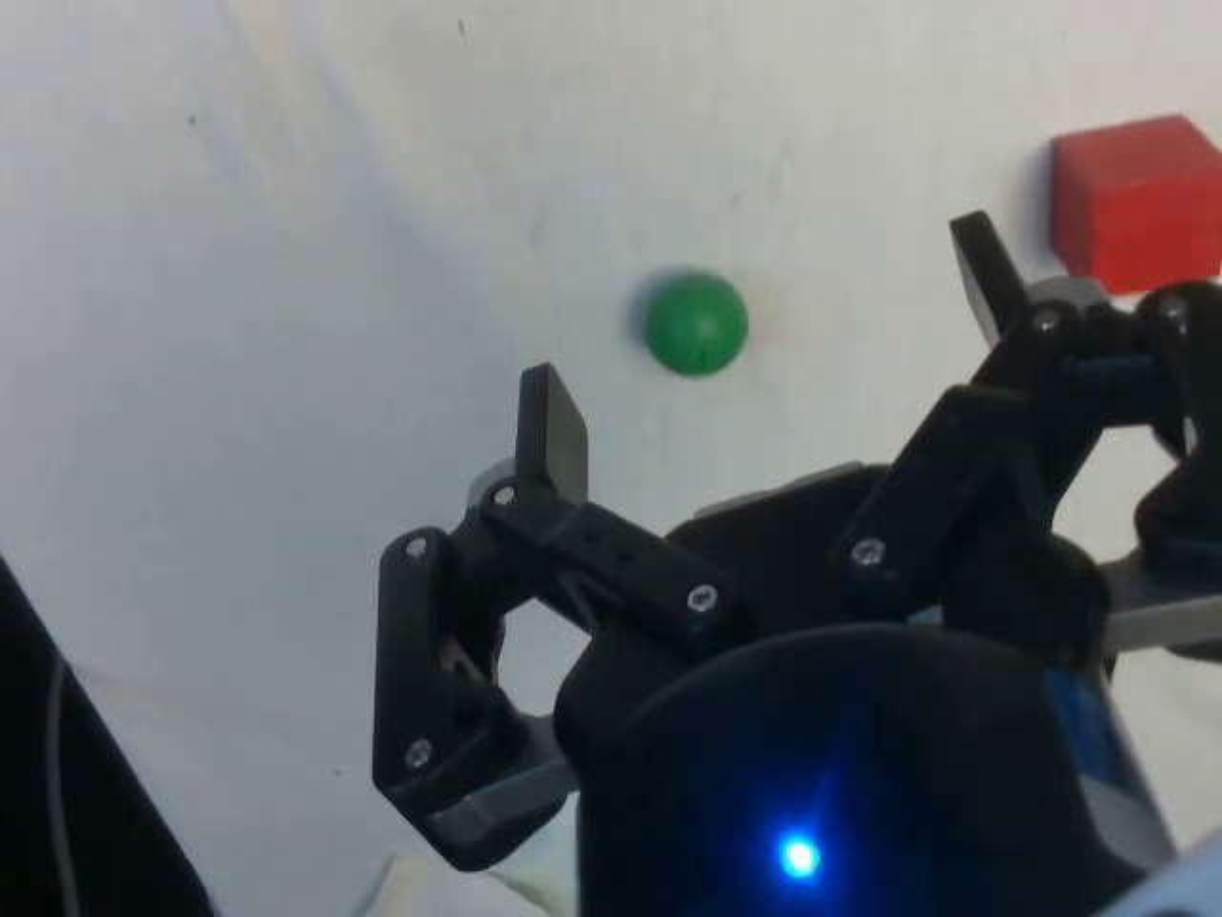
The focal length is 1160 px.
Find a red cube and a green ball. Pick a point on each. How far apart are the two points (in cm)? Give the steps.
Red cube: at (1140, 191), depth ≈ 42.3 cm
Green ball: at (694, 321), depth ≈ 46.8 cm
Offset in the image plane ≈ 16.3 cm
Depth offset = 46.8 - 42.3 = 4.5 cm
Total distance = √(offset in the image plane² + depth offset²) = √(16.3² + 4.5²) = 16.9 cm
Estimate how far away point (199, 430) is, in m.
0.545
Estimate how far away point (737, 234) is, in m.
0.483
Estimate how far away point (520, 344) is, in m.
0.515
